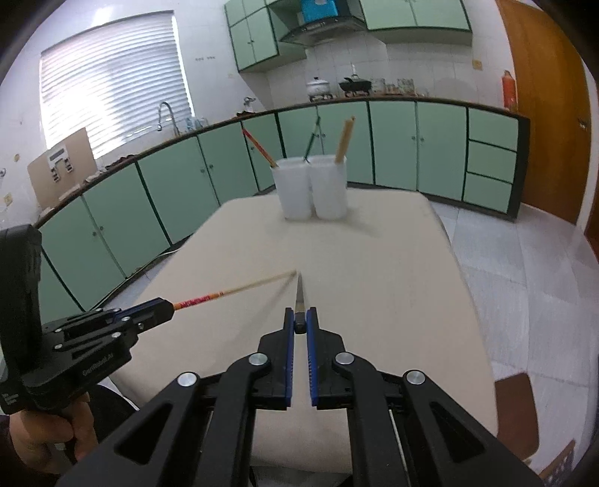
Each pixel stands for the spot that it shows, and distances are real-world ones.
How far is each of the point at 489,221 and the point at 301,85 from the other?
2311 millimetres

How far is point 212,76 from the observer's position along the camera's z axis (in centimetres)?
174.8

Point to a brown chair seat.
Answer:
(516,412)

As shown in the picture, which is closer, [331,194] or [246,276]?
[246,276]

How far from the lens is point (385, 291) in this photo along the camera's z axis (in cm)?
29.8

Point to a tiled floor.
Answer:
[523,281]

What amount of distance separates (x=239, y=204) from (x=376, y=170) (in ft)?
4.638

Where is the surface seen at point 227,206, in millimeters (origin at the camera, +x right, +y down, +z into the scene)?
(-219, -148, 664)

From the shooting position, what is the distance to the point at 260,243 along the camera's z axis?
0.453m

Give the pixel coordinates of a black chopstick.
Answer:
(300, 296)

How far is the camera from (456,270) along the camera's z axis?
29.8 cm

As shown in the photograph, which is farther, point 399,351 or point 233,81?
point 233,81

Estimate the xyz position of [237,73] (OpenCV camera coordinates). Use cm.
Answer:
(-70.7, -206.4, 193.9)

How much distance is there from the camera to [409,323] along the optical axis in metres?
0.248

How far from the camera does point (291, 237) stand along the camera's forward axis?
451 millimetres

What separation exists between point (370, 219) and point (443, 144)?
4.352ft

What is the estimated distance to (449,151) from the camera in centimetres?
121.9

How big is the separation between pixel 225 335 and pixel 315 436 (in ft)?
0.571

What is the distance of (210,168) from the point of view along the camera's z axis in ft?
5.214
